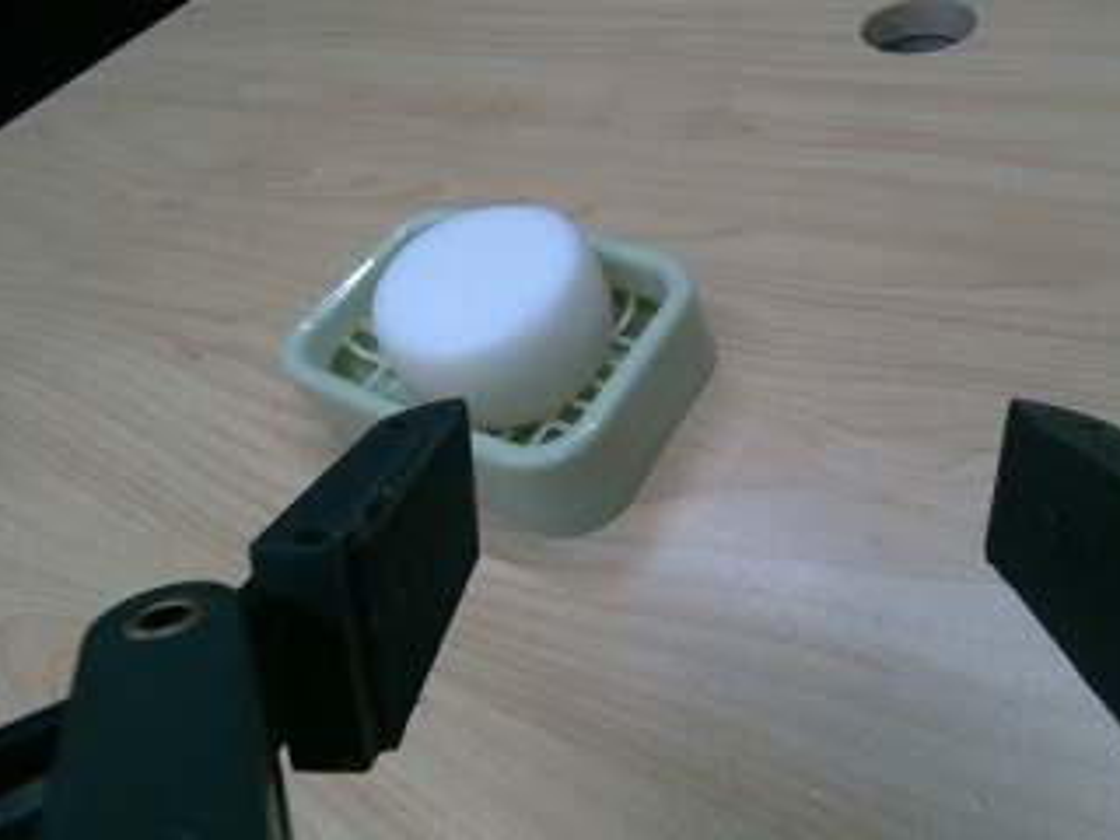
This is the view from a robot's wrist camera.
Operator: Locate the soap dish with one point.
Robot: x=631, y=449
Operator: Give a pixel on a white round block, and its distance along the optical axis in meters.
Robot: x=491, y=306, 0.200 m
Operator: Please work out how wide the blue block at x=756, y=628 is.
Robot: This photo doesn't show any blue block.
